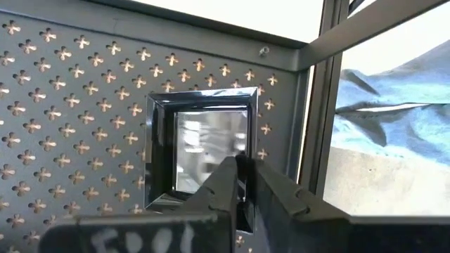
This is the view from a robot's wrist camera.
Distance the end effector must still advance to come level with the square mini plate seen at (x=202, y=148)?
1.4 cm

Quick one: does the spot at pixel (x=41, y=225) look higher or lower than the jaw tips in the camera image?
Lower

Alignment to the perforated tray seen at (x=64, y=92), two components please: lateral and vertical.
Left 9.7 cm; up 3.3 cm

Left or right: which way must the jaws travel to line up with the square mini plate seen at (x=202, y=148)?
Left

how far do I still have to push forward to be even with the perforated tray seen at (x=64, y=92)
2.2 cm

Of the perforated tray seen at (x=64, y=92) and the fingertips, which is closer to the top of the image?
The perforated tray seen at (x=64, y=92)

